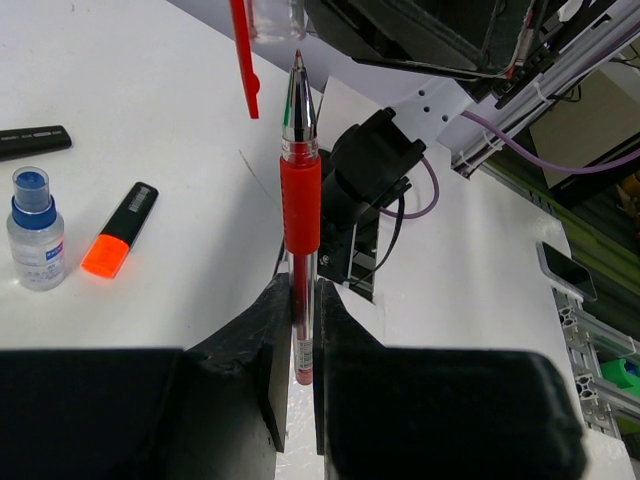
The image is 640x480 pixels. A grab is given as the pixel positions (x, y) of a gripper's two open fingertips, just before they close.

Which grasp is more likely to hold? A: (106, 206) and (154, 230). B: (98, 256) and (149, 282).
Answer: A

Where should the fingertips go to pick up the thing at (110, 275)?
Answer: [[98, 216], [150, 239]]

